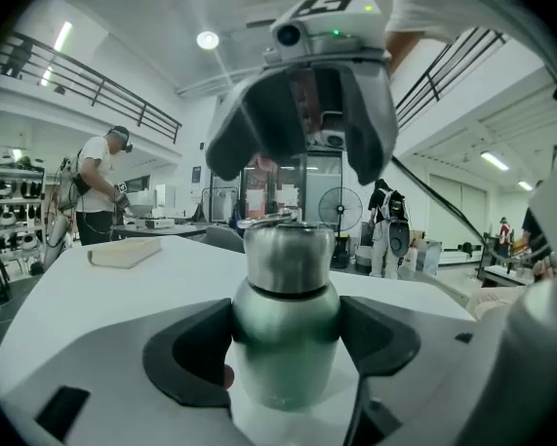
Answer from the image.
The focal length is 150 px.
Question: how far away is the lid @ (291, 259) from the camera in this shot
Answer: 6.7 centimetres

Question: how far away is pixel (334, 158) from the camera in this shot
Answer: 328.3 centimetres

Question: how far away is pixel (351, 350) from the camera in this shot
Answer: 6.8 centimetres

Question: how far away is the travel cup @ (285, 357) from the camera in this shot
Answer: 6.2 centimetres

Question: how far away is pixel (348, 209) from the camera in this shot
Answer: 289.2 centimetres

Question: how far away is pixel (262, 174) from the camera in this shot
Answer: 345.6 centimetres

